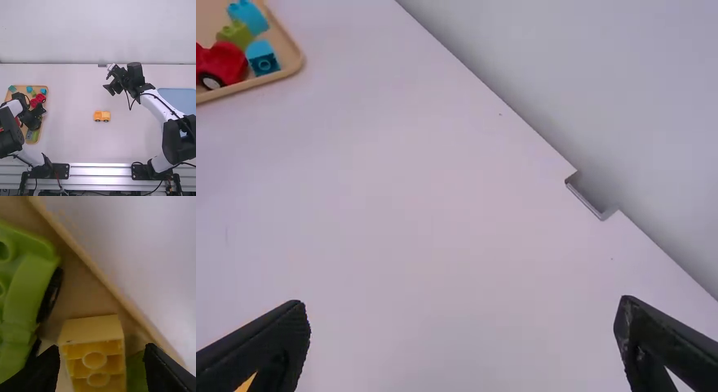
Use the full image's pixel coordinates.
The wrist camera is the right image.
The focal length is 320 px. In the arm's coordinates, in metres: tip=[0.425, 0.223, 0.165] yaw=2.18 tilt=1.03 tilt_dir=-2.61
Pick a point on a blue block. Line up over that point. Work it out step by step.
Blue block: at (262, 60)
Where the gripper would land: (430, 374)
Gap right in the picture: about -0.223 m
Gap up in the picture: about 0.334 m
Picture right, in the arm's axes = (cos(yaw), sin(yaw)) = (cos(2.18), sin(2.18)) = (-0.572, 0.820)
Picture up, in the arm's axes = (-sin(yaw), cos(yaw)) = (-0.820, -0.572)
Move = gap right * picture right + gap up * picture up = -0.223 * (-0.572, 0.820) + 0.334 * (-0.820, -0.572) = (-0.146, -0.374) m
New position = tip + move = (0.425, 0.223) + (-0.146, -0.374) = (0.279, -0.151) m
Length of the move = sqrt((-0.146)^2 + (-0.374)^2) = 0.401 m
Already lined up (within 0.02 m)? 0.401 >= 0.02, so no
